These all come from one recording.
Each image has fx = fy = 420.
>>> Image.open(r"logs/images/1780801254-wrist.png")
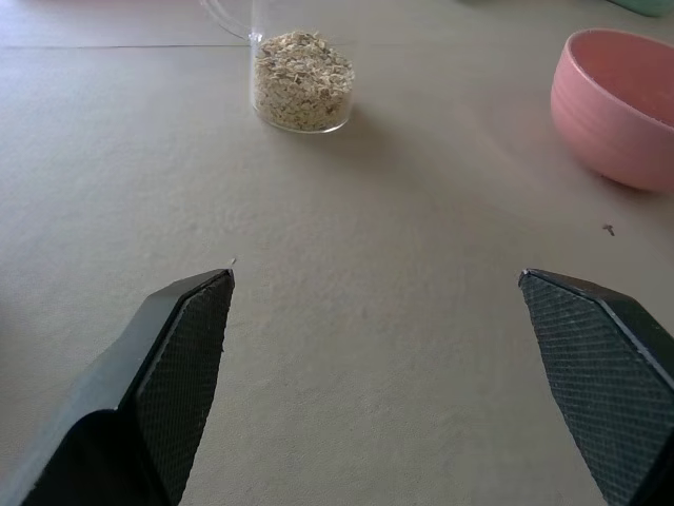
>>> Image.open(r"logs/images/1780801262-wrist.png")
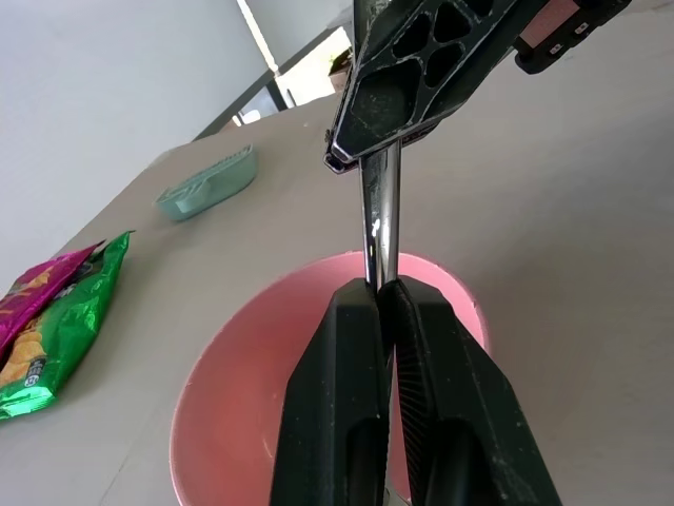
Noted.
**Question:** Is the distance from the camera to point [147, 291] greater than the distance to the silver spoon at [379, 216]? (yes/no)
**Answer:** Yes

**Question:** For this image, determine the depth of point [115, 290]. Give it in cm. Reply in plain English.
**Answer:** The camera sees point [115, 290] at a depth of 41.7 cm.

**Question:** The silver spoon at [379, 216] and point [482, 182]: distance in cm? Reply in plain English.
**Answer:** Straight-line distance, the silver spoon at [379, 216] to point [482, 182]: 22.0 cm.

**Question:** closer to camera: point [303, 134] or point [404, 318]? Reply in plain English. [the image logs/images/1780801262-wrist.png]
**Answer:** Of point [303, 134] and point [404, 318], the lower depth value goes to point [404, 318].

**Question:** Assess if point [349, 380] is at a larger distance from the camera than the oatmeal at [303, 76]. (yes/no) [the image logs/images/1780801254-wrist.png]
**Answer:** No

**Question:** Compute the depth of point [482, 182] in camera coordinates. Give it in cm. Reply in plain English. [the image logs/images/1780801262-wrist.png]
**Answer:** Point [482, 182] has a depth from the camera of 29.0 cm.

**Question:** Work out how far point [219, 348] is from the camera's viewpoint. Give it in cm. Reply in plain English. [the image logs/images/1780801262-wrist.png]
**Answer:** The distance from the camera to point [219, 348] is 19.4 cm.

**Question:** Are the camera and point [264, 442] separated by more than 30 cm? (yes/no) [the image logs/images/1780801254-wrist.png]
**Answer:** No

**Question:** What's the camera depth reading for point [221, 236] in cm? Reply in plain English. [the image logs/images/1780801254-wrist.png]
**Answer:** Relative to the camera, point [221, 236] sits at a depth of 19.0 cm.

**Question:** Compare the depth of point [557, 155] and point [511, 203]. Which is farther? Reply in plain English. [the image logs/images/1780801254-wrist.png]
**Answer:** Comparing point [557, 155] with point [511, 203], the object at greater depth is point [557, 155].

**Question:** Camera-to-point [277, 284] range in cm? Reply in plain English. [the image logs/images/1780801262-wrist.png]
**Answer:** The camera is separated from point [277, 284] by 20.6 cm.

